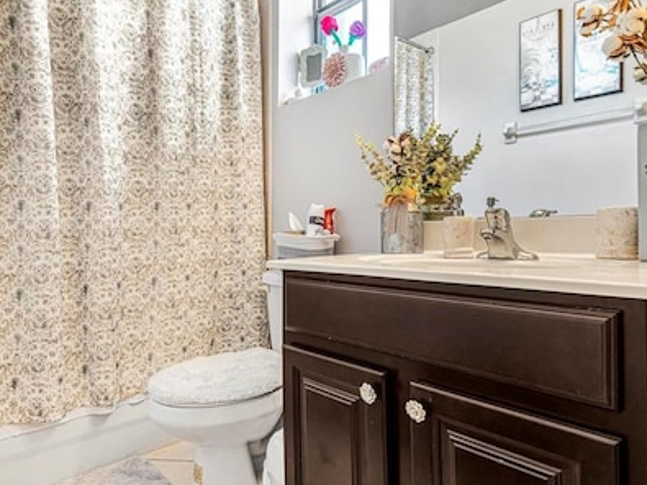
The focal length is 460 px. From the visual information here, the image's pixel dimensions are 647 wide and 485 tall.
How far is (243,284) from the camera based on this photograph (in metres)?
2.20

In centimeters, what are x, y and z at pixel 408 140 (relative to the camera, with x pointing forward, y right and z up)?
(149, 26, 32)

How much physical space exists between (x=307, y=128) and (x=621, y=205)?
124cm

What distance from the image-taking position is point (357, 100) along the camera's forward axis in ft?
5.95

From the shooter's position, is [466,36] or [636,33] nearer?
[636,33]

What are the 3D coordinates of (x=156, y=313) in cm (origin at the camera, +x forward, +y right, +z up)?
(192, -73, -31)

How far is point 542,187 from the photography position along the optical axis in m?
1.32

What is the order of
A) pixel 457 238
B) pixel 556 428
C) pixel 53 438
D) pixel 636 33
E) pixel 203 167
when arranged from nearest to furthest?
pixel 556 428 → pixel 636 33 → pixel 457 238 → pixel 53 438 → pixel 203 167

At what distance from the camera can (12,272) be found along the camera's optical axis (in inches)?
61.2

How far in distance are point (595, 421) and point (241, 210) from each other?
170 cm

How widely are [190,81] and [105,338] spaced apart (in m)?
1.18

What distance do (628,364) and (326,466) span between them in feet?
2.38

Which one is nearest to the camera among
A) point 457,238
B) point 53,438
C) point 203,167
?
point 457,238

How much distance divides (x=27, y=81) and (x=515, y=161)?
5.47ft

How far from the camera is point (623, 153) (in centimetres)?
119

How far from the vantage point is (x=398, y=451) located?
1.01 metres

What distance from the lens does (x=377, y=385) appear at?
103cm

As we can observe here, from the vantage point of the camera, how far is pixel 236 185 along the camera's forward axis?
2.18m

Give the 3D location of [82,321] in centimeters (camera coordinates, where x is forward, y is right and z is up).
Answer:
(172, -95, -31)

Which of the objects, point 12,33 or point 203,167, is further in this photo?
point 203,167

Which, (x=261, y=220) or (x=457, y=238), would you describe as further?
(x=261, y=220)

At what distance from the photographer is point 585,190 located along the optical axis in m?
1.25

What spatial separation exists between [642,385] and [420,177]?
0.88m
